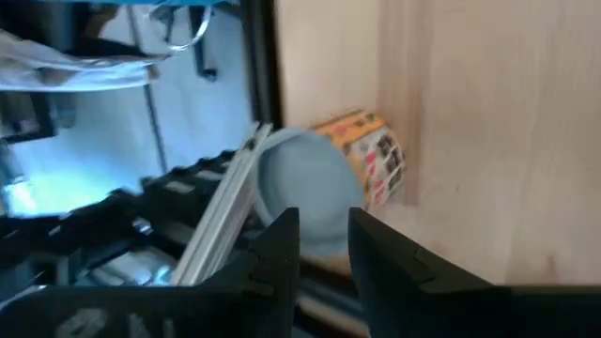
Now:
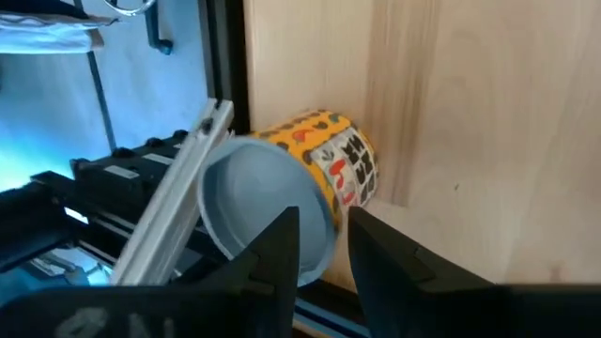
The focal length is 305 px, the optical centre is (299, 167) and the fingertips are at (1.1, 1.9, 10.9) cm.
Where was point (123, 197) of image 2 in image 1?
[182, 208]
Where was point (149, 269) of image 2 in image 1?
[202, 270]
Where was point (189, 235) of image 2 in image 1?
[236, 236]
